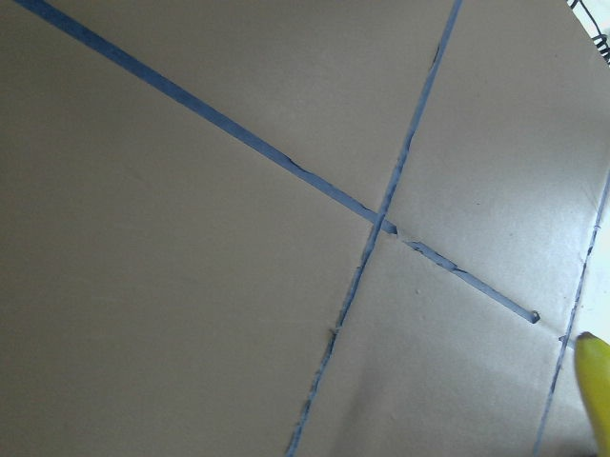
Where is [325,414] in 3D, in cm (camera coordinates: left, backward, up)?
(-1.7, -38.5, -16.0)

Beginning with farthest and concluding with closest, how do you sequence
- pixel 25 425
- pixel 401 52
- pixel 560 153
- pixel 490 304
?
pixel 560 153 > pixel 490 304 > pixel 401 52 > pixel 25 425

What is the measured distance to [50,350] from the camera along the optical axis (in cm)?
26.7

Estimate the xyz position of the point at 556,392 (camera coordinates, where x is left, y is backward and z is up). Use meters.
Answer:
(-0.342, -0.603, -0.221)

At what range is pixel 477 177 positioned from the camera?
0.49 m

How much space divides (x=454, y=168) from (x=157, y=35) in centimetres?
31.3

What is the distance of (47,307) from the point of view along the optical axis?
26.5cm

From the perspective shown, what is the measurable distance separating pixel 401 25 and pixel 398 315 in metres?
0.28

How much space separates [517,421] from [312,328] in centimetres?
35.1

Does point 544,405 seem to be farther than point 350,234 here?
Yes

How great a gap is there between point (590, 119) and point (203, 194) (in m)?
0.58

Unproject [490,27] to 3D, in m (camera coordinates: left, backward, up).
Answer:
(-0.205, -0.490, 0.226)

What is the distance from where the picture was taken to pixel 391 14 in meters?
0.41

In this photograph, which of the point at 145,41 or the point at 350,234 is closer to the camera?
the point at 145,41

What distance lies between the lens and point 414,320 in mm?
441

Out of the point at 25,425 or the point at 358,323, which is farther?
the point at 358,323

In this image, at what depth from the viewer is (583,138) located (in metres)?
0.61

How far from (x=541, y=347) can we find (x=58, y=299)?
0.56 meters

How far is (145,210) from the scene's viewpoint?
0.29m

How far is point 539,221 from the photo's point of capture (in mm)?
561

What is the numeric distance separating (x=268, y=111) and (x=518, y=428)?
0.50 metres

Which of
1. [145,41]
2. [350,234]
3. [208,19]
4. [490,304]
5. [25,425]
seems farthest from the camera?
[490,304]

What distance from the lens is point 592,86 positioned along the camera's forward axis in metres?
0.62
